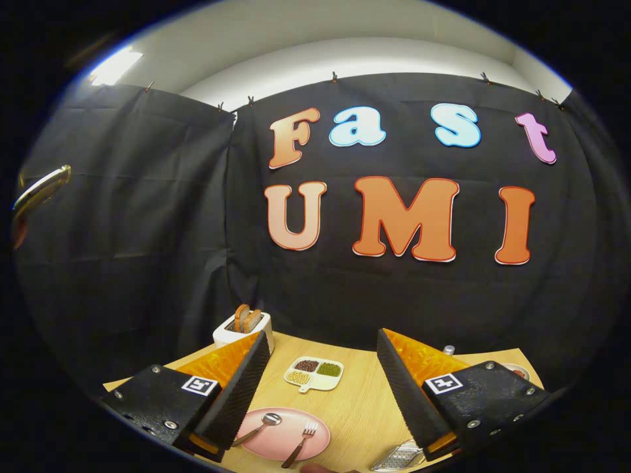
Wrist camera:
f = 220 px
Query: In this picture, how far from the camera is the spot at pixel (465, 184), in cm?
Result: About 57.6 centimetres.
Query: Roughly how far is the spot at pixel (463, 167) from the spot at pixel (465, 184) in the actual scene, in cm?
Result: About 7.2 centimetres.
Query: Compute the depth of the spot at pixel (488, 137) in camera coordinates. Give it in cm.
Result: About 51.0 centimetres.
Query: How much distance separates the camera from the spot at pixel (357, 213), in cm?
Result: About 75.9 centimetres.
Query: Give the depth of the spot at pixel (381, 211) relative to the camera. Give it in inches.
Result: About 28.1 inches.
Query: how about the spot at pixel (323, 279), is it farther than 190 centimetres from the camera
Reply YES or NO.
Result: NO.
